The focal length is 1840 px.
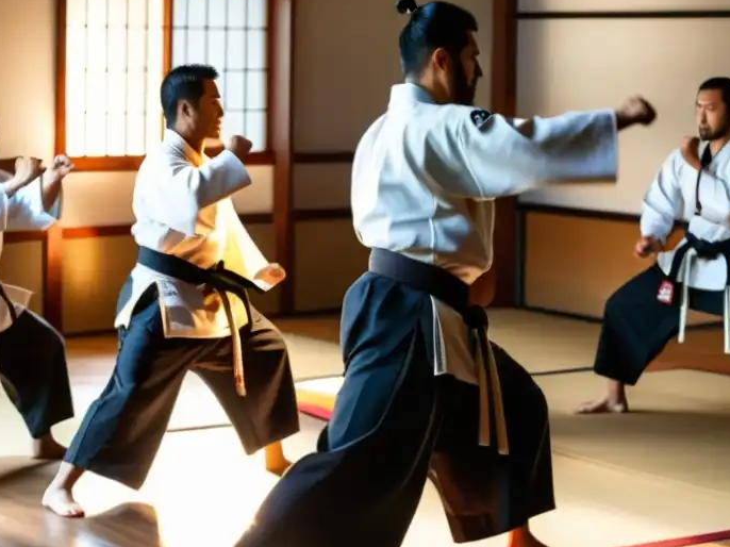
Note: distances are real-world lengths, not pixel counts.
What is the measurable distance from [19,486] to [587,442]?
182 cm

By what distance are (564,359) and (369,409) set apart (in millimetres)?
3802

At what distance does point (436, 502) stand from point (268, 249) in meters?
3.83

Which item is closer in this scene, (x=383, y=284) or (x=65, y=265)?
(x=383, y=284)

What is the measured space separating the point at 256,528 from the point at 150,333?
3.72ft

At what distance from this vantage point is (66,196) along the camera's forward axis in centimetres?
808

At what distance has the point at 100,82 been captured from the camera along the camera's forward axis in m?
8.18

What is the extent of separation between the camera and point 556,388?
683cm

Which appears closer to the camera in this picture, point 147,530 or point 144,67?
point 147,530

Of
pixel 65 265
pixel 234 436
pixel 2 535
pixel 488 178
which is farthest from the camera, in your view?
pixel 65 265

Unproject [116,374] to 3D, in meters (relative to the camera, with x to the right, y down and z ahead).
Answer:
(-0.66, 0.27, 4.87)

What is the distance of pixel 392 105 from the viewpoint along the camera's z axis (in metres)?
3.95

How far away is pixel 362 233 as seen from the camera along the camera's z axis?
3989 millimetres

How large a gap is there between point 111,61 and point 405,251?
4.55m

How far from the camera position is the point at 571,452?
569 centimetres

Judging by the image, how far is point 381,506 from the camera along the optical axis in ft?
12.6

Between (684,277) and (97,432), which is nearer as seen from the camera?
(97,432)

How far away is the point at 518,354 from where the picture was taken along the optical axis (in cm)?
767

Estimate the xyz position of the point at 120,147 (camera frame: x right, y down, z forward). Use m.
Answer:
(-1.11, -0.57, 8.29)

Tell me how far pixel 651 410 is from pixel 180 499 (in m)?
2.07

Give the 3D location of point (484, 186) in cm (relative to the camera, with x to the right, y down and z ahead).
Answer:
(24, -18, 375)

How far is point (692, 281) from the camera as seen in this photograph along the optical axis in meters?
6.16

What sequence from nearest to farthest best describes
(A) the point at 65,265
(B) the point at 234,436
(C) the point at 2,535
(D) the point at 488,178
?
(D) the point at 488,178 < (C) the point at 2,535 < (B) the point at 234,436 < (A) the point at 65,265
